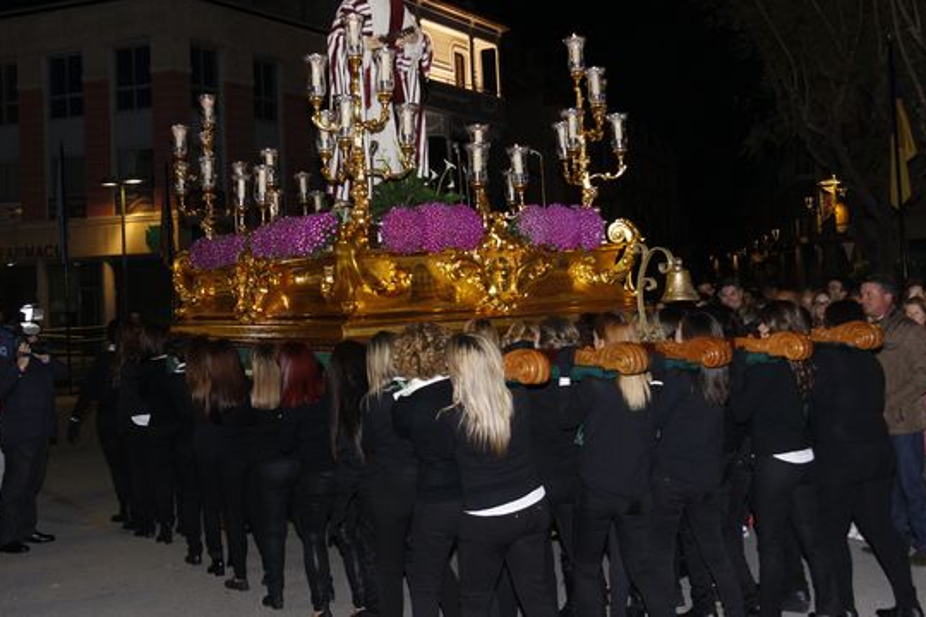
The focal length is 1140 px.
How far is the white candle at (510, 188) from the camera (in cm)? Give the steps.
Edge pixels: (508, 170), (512, 205)
Real size ≈ 38.4 cm
Size in pixels = √((512 - 508)² + (205 - 170)²) = 35 px
Distance from the camera = focal length × real size / size in pixels = 1140 × 38.4 / 35 = 1250.7 cm
